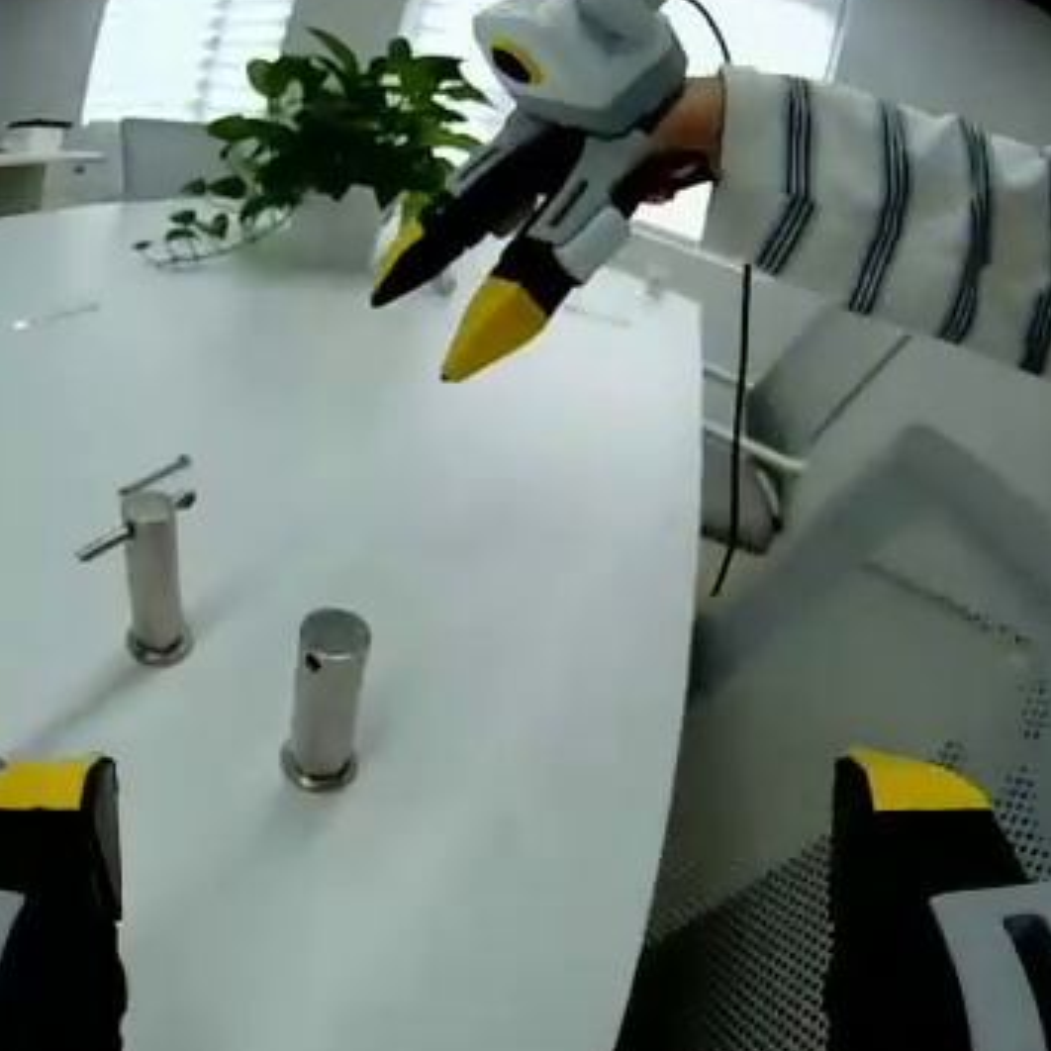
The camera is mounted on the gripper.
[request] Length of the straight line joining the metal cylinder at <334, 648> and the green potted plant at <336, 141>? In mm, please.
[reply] 815 millimeters
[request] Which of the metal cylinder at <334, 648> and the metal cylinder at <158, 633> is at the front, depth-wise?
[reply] Pretty sure it's the metal cylinder at <334, 648>.
